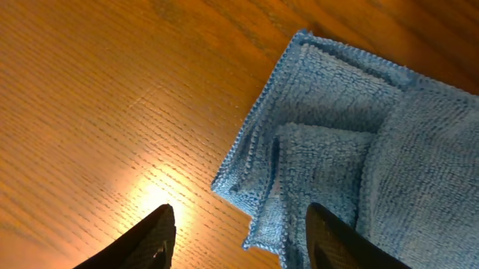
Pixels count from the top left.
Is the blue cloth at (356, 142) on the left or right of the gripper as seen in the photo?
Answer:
right
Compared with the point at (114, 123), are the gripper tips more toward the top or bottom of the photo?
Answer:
bottom
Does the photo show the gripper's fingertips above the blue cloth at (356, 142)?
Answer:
no
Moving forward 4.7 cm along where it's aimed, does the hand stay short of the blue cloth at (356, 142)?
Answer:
no
